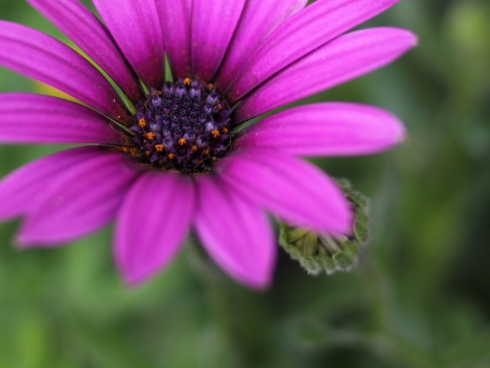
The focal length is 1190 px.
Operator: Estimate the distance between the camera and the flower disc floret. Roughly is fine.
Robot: 6 inches
